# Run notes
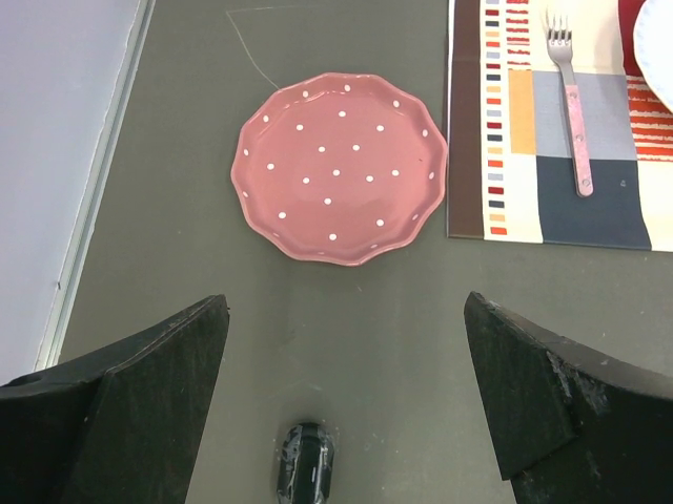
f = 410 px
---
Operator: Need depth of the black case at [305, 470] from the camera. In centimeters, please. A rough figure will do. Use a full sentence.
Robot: The black case at [305, 470] has a depth from the camera of 30 cm.
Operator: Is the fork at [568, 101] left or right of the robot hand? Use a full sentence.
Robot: The fork at [568, 101] is positioned to the gripper's right.
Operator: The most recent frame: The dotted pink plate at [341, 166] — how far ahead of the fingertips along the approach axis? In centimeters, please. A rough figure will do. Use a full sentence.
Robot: For the fingertips to be even with the dotted pink plate at [341, 166], the arm must advance 23 cm.
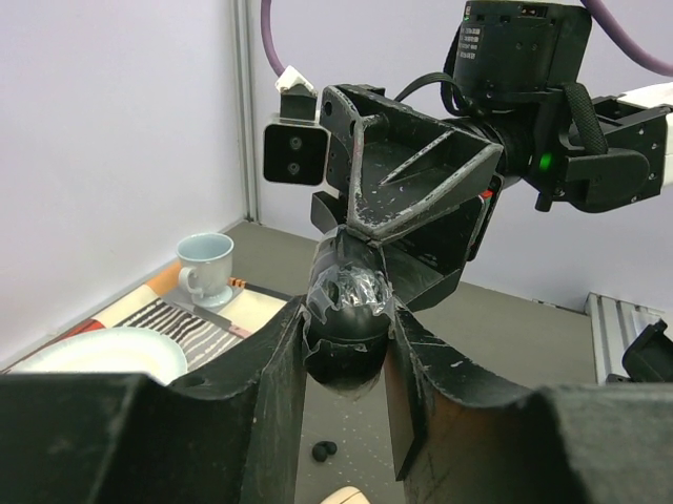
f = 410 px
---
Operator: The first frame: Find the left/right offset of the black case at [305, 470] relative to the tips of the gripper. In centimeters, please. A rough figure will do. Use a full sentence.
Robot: Relative to the jaws, the side-to-side position of the black case at [305, 470] is 3 cm to the left.
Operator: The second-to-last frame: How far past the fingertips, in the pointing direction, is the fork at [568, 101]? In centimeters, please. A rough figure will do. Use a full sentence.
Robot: The fork at [568, 101] lies ahead of the gripper tips, along the gripper axis, by 29 cm.
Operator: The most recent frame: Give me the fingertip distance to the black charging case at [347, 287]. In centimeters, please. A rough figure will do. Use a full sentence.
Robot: The separation between the fingertips and the black charging case at [347, 287] measures 4 cm.
